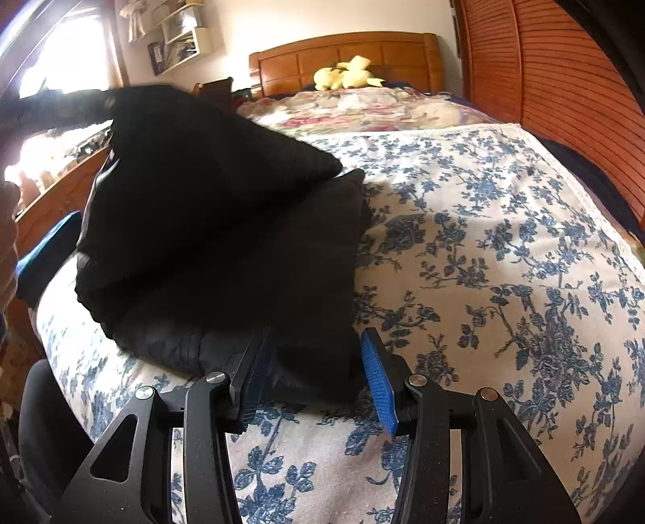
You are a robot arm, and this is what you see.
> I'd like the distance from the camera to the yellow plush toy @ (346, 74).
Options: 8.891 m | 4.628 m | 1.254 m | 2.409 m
1.254 m
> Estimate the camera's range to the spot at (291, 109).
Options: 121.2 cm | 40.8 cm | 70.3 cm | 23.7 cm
121.2 cm
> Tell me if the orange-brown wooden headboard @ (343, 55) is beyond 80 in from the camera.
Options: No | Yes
No
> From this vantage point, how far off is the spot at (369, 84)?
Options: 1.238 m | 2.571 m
1.238 m
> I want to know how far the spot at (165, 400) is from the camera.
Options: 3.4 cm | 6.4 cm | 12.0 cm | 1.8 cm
6.4 cm
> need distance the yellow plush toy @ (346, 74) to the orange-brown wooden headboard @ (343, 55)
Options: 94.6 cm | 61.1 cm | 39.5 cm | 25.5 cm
25.5 cm
